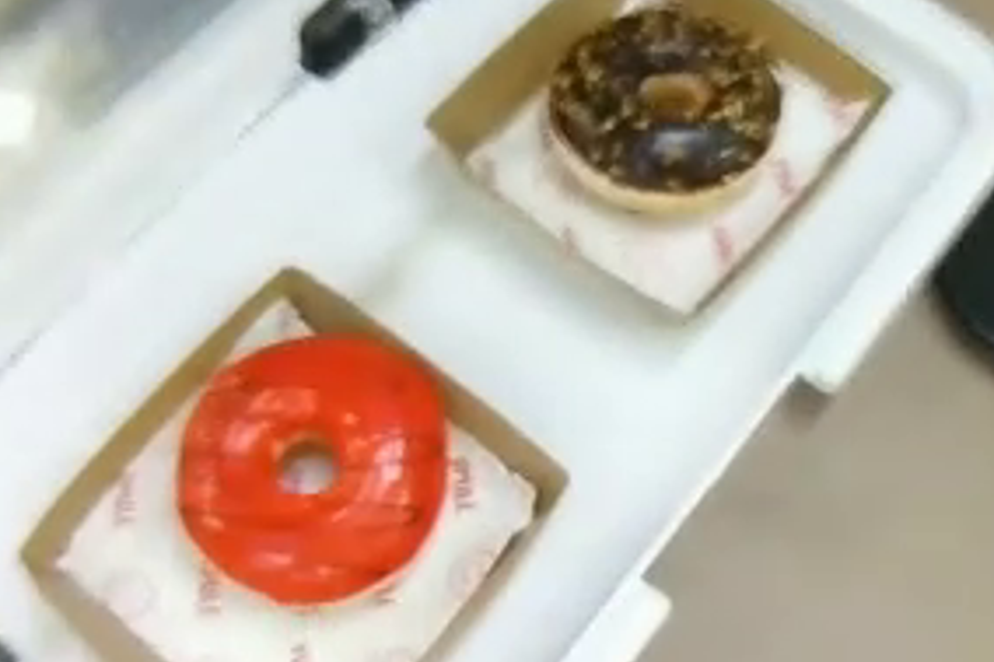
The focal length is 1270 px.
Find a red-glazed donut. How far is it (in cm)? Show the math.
Position in the image: (351, 397)
Endpoints: (180, 471), (446, 471)
Size in the image = 446 - 180 = 266 px
True size ≈ 9.1 cm
Distance = focal length × true size / size in the image = 1270 × 9.1 / 266 = 43.4 cm
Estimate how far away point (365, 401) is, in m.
0.419
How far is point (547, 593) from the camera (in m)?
0.434
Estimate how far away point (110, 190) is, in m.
0.266
